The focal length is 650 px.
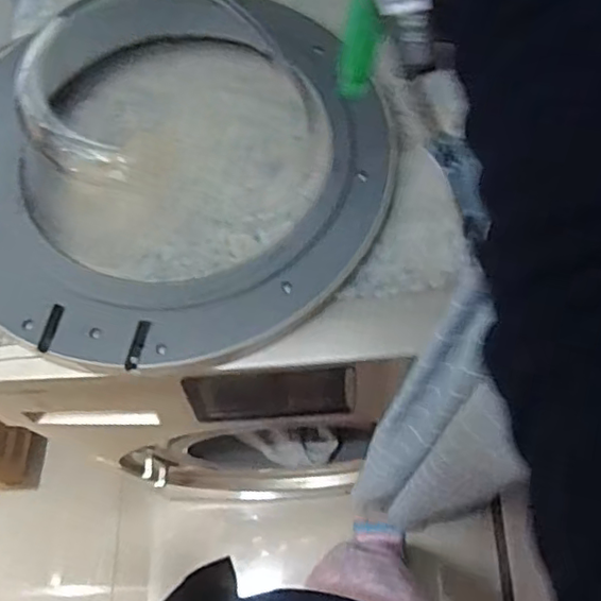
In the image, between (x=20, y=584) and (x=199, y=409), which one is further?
(x=20, y=584)

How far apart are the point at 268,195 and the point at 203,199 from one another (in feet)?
0.221

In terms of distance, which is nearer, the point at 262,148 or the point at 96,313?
the point at 96,313

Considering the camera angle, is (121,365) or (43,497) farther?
(43,497)

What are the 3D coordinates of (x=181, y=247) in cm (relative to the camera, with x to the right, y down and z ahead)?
(-11.9, -5.2, 64.2)

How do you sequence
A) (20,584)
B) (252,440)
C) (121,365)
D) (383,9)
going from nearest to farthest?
1. (383,9)
2. (121,365)
3. (252,440)
4. (20,584)

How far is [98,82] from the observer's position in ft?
2.286

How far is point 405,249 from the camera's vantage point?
62.1 centimetres

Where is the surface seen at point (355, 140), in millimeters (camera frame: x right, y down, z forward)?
(55, -162, 648)

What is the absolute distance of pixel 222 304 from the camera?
58.6 centimetres

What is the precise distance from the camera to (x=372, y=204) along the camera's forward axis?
61.9cm

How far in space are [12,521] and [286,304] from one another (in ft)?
3.695

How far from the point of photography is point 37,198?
24.88 inches

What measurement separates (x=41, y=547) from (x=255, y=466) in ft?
2.260

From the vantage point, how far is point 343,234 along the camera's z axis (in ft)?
1.978

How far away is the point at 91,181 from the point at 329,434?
0.557m

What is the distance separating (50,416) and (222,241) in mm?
263

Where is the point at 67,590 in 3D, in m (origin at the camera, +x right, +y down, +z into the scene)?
(-0.500, 0.621, 1.429)

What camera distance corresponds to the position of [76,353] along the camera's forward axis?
1.876 feet

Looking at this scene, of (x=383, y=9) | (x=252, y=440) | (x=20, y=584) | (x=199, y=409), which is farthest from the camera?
(x=20, y=584)

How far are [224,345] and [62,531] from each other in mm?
1094

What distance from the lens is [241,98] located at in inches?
27.43

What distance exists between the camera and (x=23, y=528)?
142.6cm
